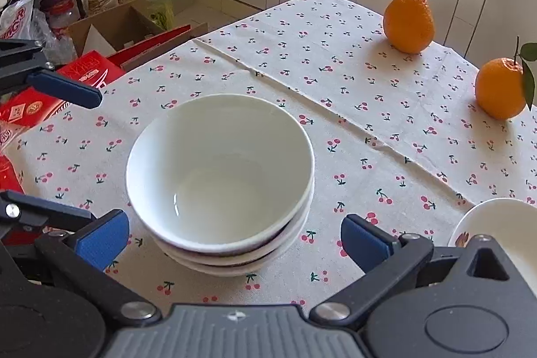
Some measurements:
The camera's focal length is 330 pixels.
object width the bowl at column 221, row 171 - 108 mm
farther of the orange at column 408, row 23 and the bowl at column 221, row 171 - the orange
